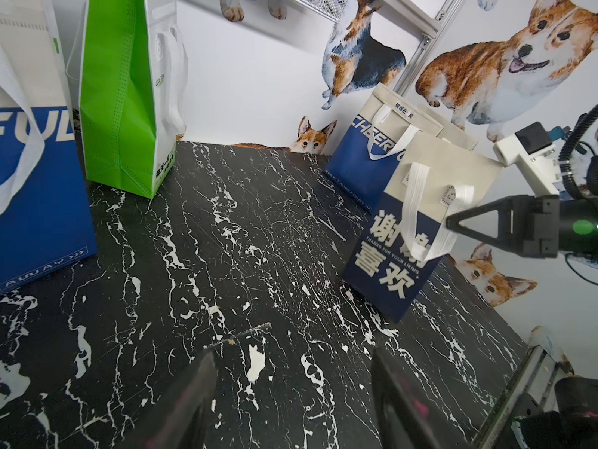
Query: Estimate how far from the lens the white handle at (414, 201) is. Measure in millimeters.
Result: Somewhere near 370 millimeters.
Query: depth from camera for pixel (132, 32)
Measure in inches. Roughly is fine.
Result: That's 11 inches.
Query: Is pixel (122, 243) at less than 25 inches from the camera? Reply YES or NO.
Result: YES.
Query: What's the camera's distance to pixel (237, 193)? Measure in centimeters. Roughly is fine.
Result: It's roughly 52 centimeters from the lens.
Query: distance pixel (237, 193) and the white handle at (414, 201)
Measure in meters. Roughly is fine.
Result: Around 0.34 meters.
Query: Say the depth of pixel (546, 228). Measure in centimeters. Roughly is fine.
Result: Somewhere near 28 centimeters.
